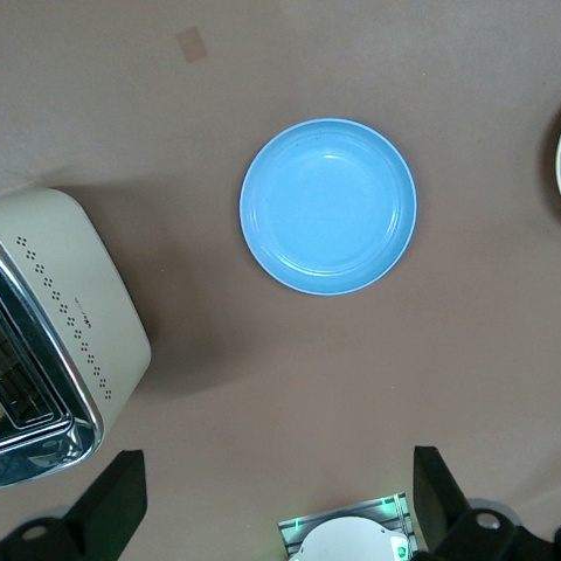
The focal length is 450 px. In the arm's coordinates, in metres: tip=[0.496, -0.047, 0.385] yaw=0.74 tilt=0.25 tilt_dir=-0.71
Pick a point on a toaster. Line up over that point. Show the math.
Toaster: at (39, 304)
Spot straight below the gripper: (290, 231)
Offset right in the image ≈ -0.207 m
Offset up in the image ≈ -0.019 m
Image right, in the arm's axes = (cos(yaw), sin(yaw)) = (cos(0.74), sin(0.74)) = (0.738, 0.674)
Image up, in the arm's axes = (-sin(yaw), cos(yaw)) = (-0.674, 0.738)
Move = offset right × image right + offset up × image up = -0.207 × (0.738, 0.674) + (-0.019) × (-0.674, 0.738) = (-0.140, -0.154) m
New position = tip + move = (0.496, -0.047) + (-0.140, -0.154) = (0.356, -0.201) m
Distance to move = √((-0.140)² + (-0.154)²) = 0.208 m
Lined up before the move (within 0.02 m)? 0.208 ≥ 0.02, so no
